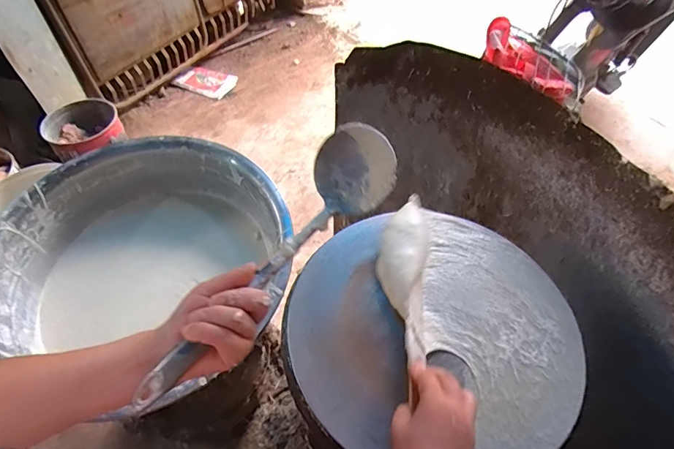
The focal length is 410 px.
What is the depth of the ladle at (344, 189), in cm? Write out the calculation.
Edges: (392, 145), (131, 405)
Real span ≈ 35.9 cm
Apparent span = √((392 - 131)² + (405 - 145)²) = 368 px
Depth = focal length · real span / apparent span = 410 · 35.9 / 368 = 40.0 cm
